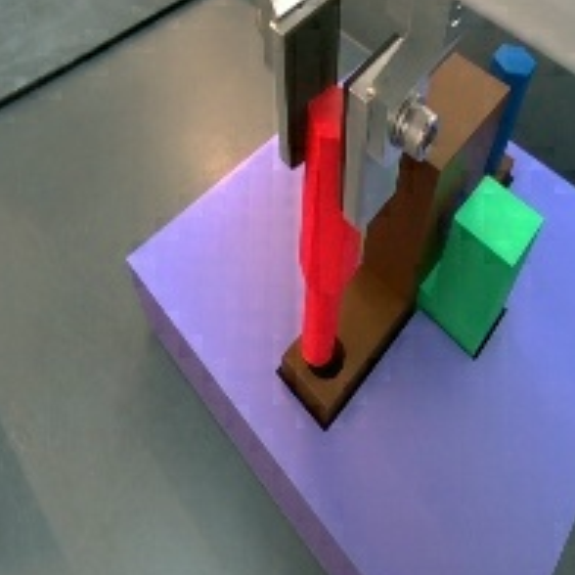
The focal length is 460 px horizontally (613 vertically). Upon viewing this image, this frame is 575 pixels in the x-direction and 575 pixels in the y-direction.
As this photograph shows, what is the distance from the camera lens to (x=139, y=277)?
255mm

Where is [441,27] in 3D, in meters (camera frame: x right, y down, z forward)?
(0.034, -0.043, 0.097)

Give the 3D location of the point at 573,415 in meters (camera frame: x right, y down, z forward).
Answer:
(0.138, 0.046, 0.214)

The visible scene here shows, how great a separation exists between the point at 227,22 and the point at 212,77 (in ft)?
0.24

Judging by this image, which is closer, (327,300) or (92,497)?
(327,300)

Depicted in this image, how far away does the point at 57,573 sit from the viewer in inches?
9.38

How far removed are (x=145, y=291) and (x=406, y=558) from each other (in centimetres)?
16.8

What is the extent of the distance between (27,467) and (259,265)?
153mm

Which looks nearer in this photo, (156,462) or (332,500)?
(332,500)

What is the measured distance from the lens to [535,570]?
18.5cm

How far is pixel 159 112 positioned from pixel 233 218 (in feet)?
0.56

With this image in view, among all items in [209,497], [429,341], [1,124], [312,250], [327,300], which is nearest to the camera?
[312,250]

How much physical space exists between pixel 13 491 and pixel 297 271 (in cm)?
17.8

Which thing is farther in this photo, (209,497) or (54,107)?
(54,107)

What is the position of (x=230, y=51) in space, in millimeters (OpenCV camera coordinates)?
(-55, -173, 442)

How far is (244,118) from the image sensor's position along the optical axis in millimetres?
396

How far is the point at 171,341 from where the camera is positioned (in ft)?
0.88

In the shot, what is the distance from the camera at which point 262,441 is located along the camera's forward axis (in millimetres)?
212

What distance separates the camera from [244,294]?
0.813 ft

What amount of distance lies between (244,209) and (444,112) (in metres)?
0.13

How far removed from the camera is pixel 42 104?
40.6cm

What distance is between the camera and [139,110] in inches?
15.81

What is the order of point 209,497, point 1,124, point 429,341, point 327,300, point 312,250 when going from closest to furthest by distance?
point 312,250 → point 327,300 → point 429,341 → point 209,497 → point 1,124
